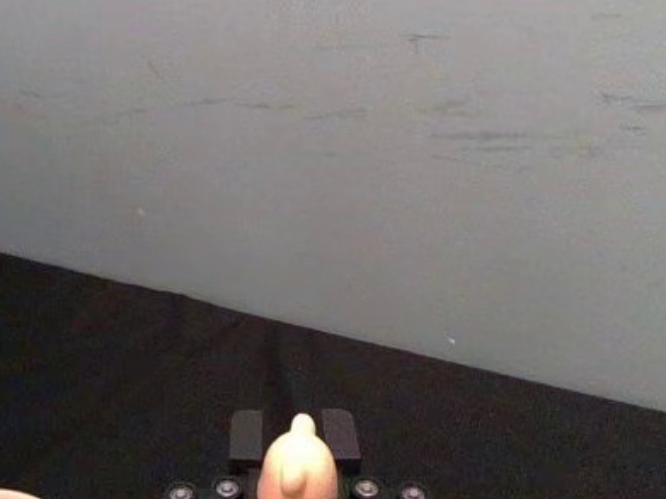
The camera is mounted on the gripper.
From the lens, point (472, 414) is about 42 cm away.
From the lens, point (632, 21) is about 35 cm away.
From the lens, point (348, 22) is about 42 cm away.
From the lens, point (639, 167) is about 38 cm away.
